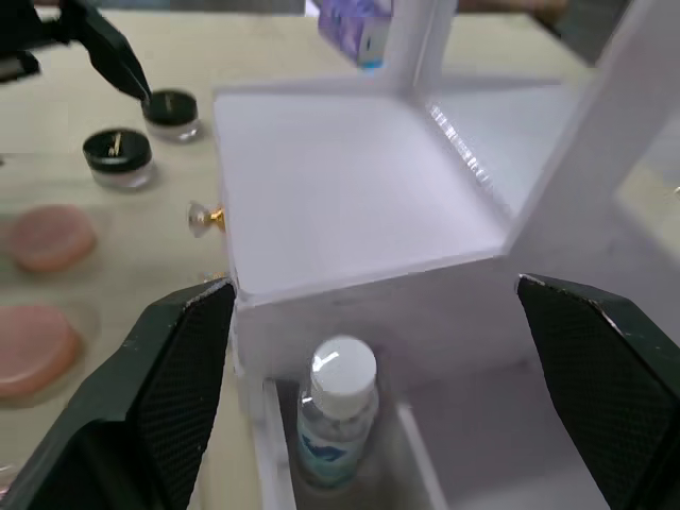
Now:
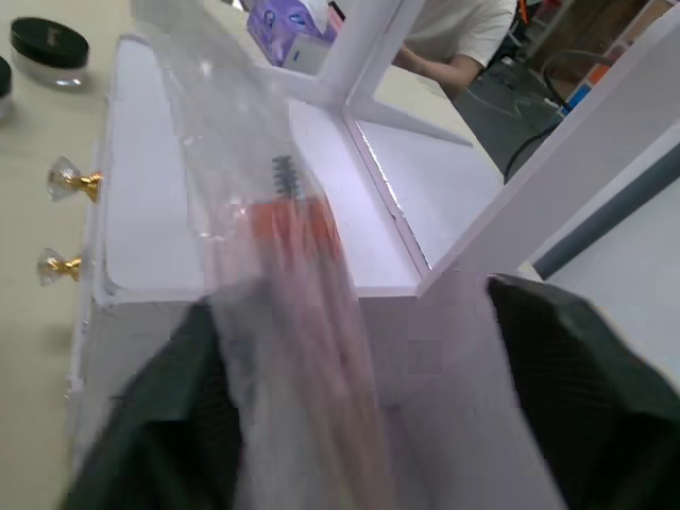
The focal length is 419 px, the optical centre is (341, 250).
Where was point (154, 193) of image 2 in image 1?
[261, 216]
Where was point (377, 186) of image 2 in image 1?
[456, 157]
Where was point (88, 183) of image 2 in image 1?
[216, 218]
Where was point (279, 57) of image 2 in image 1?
[353, 50]
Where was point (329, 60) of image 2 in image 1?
[389, 48]
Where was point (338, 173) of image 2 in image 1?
[415, 155]
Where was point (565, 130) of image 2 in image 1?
[601, 68]
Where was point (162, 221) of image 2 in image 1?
[270, 237]
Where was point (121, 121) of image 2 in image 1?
[227, 164]
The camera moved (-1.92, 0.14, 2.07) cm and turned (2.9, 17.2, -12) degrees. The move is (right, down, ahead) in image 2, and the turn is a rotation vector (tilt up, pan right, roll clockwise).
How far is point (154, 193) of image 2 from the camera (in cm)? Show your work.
Match in image 1: (261, 216)
Lens distortion: small
Corrected for the turn = (261, 216) rotated by (-2.9, -17.2, 12) degrees = (128, 203)
Disparity in x = 128 − 154 = -26 px
Pixels from centre = 128 − 341 = -213 px
Depth = (focal length × move right − pixels from centre × move ahead) ÷ disparity = (419 × (-1.92) − (-213) × 2.07) ÷ (-26) = (-804.48 − (-440.91)) ÷ (-26) = -363.57 ÷ (-26) = 14.0 cm
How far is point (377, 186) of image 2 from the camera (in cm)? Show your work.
Match in image 1: (456, 157)
Lens distortion: small
Corrected for the turn = (456, 157) rotated by (-2.9, -17.2, 12) degrees = (342, 194)
Disparity in x = 342 − 377 = -35 px
Pixels from centre = 342 − 341 = 1 px
Depth = (focal length × move right − pixels from centre × move ahead) ÷ disparity = (419 × (-1.92) − 1 × 2.07) ÷ (-35) = (-804.48 − 2.07) ÷ (-35) = -806.55 ÷ (-35) = 23.0 cm
